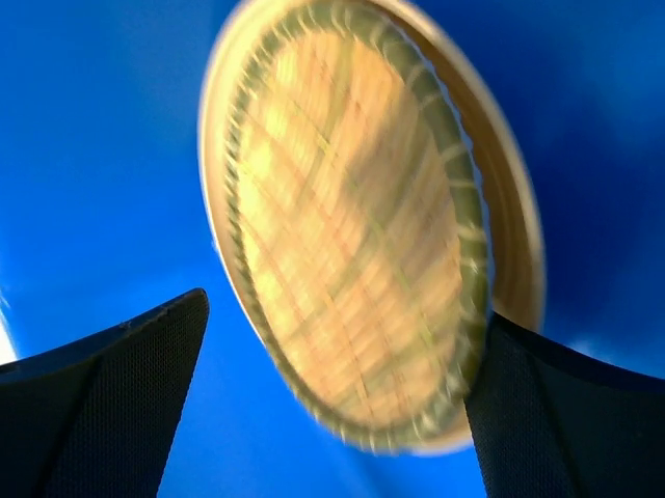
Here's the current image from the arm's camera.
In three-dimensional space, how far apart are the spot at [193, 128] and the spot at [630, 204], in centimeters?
20 cm
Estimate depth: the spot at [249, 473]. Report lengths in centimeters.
25 cm
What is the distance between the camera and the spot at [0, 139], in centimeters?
17 cm
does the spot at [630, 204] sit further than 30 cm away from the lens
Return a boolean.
false
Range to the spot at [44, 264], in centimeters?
24 cm
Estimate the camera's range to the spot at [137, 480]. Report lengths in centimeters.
10 cm
